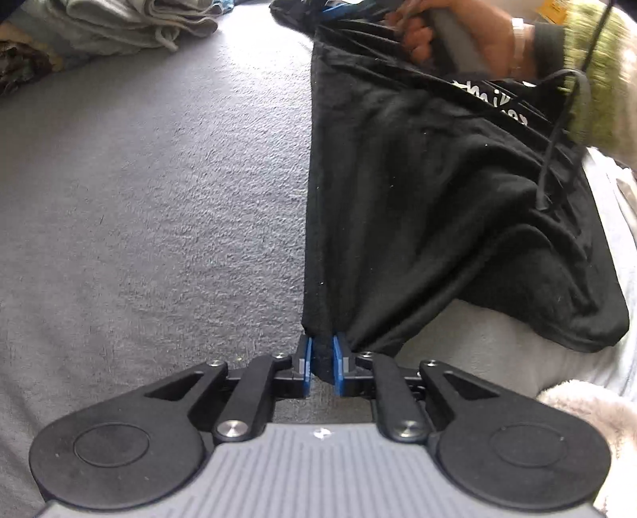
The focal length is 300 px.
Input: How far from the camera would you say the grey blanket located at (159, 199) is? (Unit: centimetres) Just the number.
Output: 16.8
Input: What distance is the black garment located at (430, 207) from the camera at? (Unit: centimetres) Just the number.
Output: 19.4
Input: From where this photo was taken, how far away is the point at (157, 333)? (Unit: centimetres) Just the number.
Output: 14.1
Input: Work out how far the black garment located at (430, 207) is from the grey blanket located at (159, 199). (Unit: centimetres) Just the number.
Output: 18.4
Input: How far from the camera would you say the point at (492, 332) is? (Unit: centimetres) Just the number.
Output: 18.2
